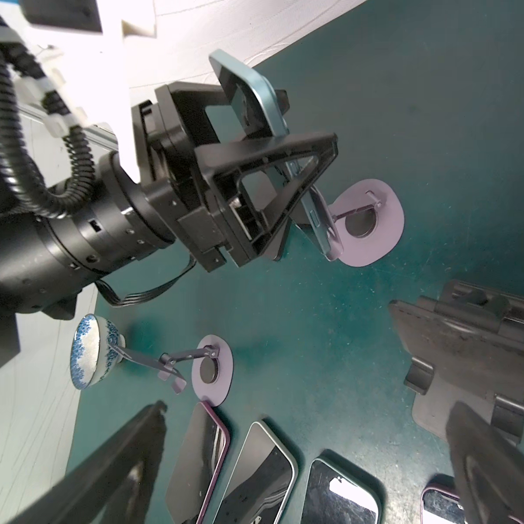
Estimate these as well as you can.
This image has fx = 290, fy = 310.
Input: How far is the stand near column 379, row 227 from the end of the gripper fingers in centimeters? Number only.
Output: 22.4
Input: In the direction the fingers point, how far is the phone near column 255, row 97 ahead of the jaws in centimeters? Number only.
Output: 10.0
Input: How far across, left or right, is the phone near column 255, row 97 from the jaws in centimeters?
Output: 2.3 to the left
